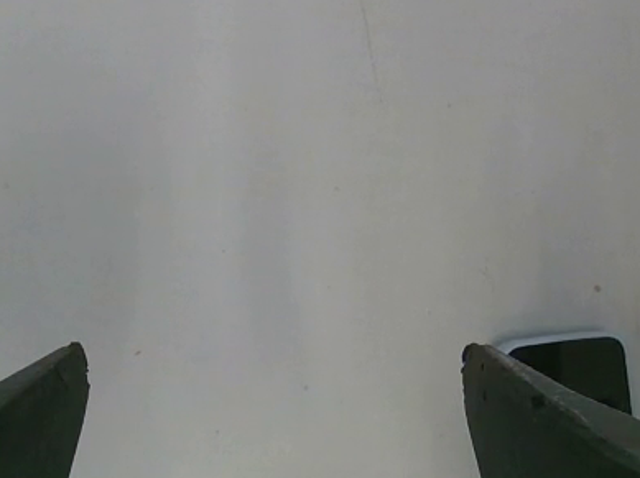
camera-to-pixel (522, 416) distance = 0.11 metres
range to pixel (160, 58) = 0.33 metres
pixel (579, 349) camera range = 0.37 metres
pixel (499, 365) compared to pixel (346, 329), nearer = pixel (499, 365)
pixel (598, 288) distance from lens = 0.38 metres
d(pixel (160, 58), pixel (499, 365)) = 0.26 metres
